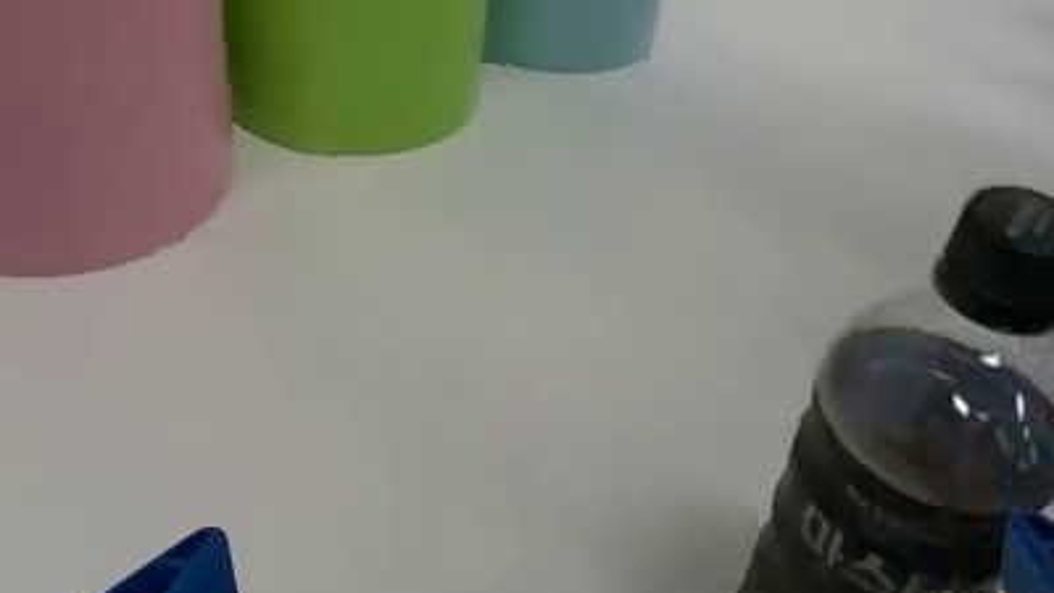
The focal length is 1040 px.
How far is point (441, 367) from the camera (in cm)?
43.2
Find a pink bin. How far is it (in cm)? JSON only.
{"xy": [111, 51], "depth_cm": 40.2}
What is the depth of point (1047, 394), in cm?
25.0
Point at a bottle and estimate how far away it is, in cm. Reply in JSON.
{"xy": [889, 520], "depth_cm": 25.8}
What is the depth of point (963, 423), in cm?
24.8
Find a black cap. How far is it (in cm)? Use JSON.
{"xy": [1013, 262], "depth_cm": 22.9}
